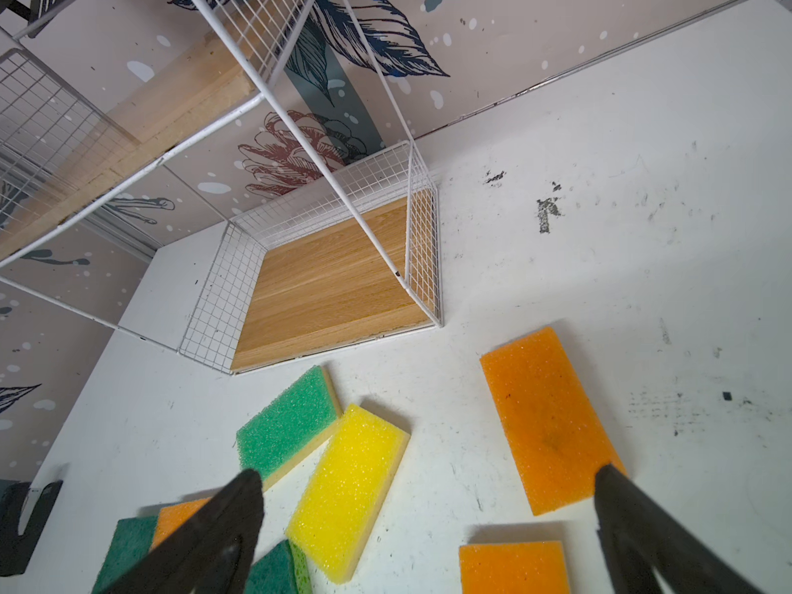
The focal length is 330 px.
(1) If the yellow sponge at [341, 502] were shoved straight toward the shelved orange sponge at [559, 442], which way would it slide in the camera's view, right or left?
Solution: Right.
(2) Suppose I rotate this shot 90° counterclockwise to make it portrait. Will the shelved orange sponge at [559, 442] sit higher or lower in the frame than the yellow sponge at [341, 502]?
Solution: Higher.
